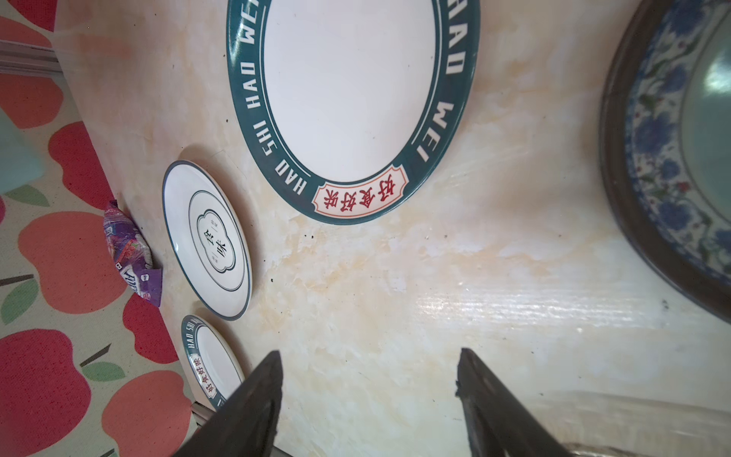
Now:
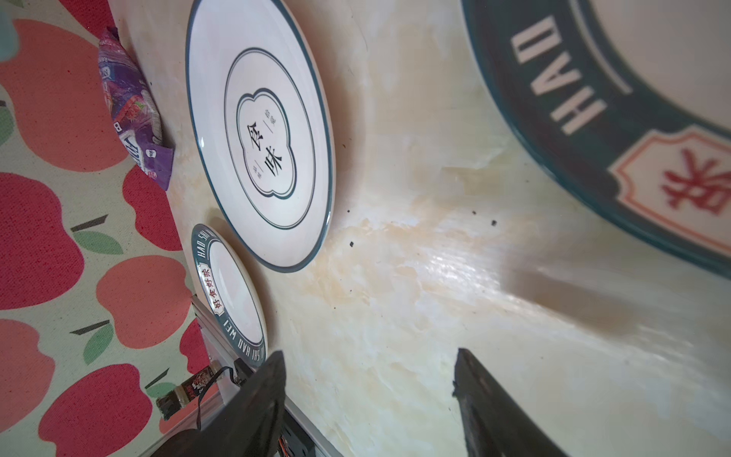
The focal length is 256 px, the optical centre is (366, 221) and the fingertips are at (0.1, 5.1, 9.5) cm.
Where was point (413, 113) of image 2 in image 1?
[270, 200]
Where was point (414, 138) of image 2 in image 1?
[275, 211]
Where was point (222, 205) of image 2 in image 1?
[198, 291]
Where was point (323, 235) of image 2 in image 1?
[249, 278]
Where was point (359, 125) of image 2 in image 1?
[254, 213]
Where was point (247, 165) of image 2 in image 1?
[208, 256]
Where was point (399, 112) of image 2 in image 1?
[266, 200]
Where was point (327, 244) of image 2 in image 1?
[261, 287]
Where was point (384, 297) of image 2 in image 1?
[295, 305]
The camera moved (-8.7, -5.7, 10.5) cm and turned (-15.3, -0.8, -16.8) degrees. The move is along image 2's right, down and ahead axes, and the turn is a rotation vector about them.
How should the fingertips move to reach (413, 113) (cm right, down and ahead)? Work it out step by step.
In image 1: (270, 200)
Lens distortion: small
Corrected for the turn = (270, 200) rotated by (15.3, 0.8, 16.8) degrees = (288, 100)
Parallax in x = 288 − 413 = -125 px
Pixels from centre = 288 − 366 = -78 px
Depth = (focal length × move right − pixels from centre × move ahead) / parallax = (256 × (-8.7) − (-78) × 10.5) / (-125) = (-2227.2 − (-819)) / (-125) = -1408.2 / (-125) = 11.3 cm
Right of the camera ≈ 2.1 cm
Down from the camera ≈ -4.4 cm
From the fingertips = (right, down, depth) − fingertips = (2.1, -4.4, 11.3) − (0.1, 5.1, 9.5) = (2.0, -9.5, 1.8) cm
Between the fingers? no
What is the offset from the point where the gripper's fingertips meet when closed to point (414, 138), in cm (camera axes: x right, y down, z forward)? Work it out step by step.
In image 1: (275, 211)
Lens distortion: small
Corrected for the turn = (275, 211) rotated by (15.3, 0.8, 16.8) degrees = (291, 114)
Parallax in x = 291 − 414 = -123 px
Pixels from centre = 291 − 366 = -75 px
Depth = (focal length × move right − pixels from centre × move ahead) / parallax = (256 × (-8.7) − (-75) × 10.5) / (-123) = (-2227.2 − (-787.5)) / (-123) = -1439.7 / (-123) = 11.7 cm
Right of the camera ≈ 2.2 cm
Down from the camera ≈ -3.5 cm
From the fingertips = (right, down, depth) − fingertips = (2.2, -3.5, 11.7) − (0.1, 5.1, 9.5) = (2.1, -8.6, 2.2) cm
Between the fingers? no
